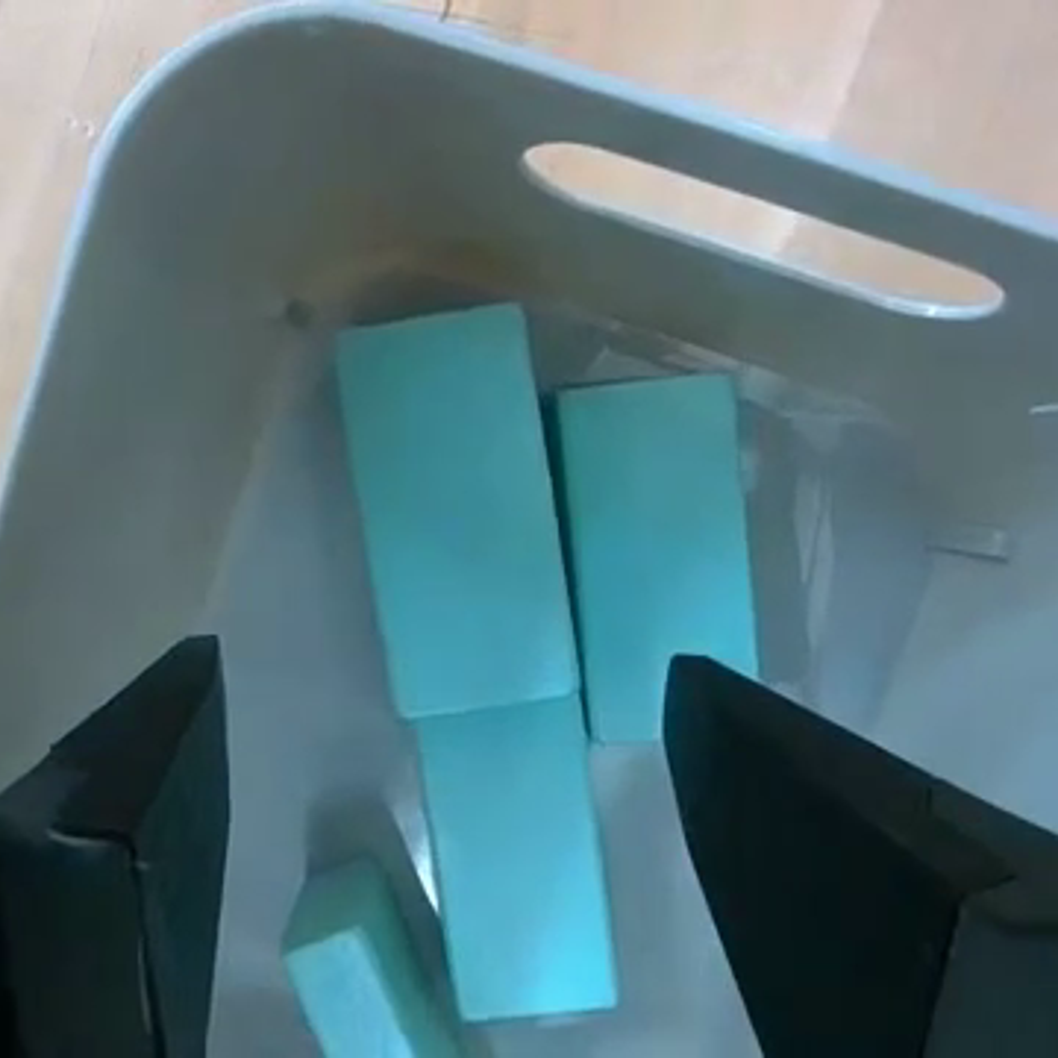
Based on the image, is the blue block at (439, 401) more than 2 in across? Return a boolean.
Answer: false
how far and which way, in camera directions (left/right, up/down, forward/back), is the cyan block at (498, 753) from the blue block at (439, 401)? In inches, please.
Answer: 0.4 in right, 2.3 in down, 0.8 in forward
